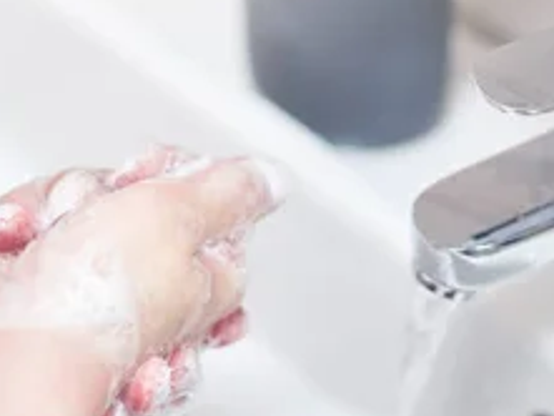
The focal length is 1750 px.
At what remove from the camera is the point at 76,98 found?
29.7 inches

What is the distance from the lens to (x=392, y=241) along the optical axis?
2.10ft

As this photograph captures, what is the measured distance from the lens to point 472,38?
0.75 m

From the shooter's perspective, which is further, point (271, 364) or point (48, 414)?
point (271, 364)

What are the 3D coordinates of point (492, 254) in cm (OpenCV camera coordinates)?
(7, 1, 55)

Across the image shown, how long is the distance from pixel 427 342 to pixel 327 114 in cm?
12

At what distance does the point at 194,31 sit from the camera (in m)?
0.75

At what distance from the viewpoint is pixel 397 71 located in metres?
0.67

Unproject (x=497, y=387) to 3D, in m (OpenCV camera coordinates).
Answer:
(0.08, 0.07, 0.64)

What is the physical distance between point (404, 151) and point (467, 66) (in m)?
0.06

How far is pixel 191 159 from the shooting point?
603 mm

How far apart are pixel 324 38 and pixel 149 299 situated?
169 millimetres

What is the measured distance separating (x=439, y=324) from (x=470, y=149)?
0.41 ft

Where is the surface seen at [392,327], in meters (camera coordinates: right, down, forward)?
(0.04, 0.05, 0.66)

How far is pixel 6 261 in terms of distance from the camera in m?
0.60

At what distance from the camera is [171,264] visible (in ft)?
1.80

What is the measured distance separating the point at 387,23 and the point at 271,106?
0.06 metres

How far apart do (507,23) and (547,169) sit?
0.60ft

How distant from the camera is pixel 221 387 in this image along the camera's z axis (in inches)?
28.7
